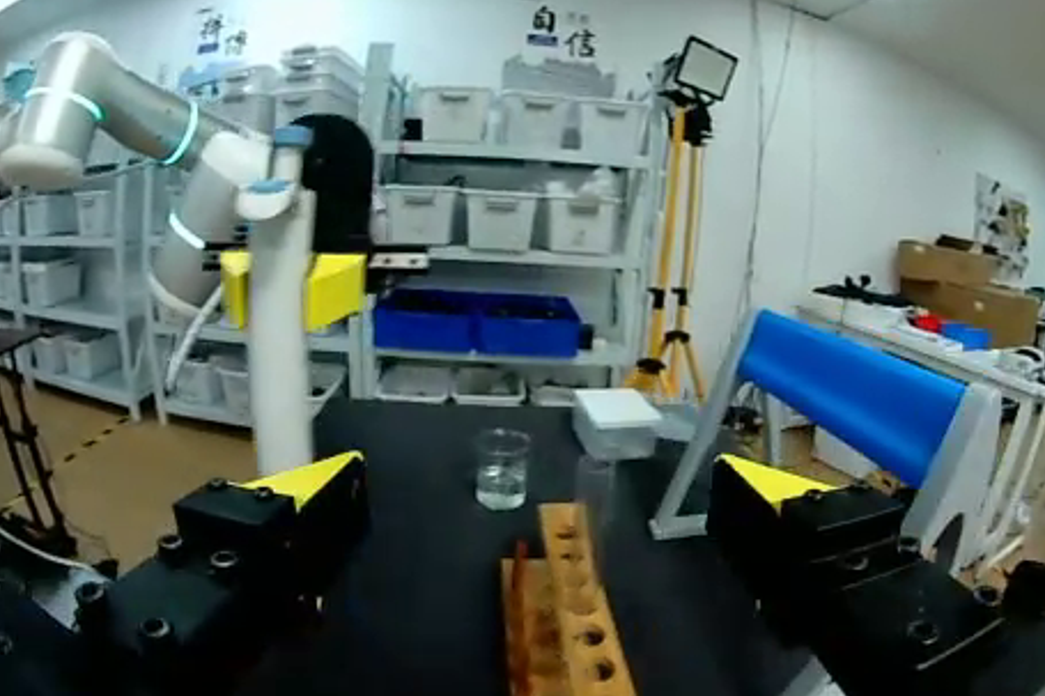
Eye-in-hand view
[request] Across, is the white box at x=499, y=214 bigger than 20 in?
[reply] No
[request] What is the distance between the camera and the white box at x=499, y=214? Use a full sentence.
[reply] The camera is separated from the white box at x=499, y=214 by 72.1 in.
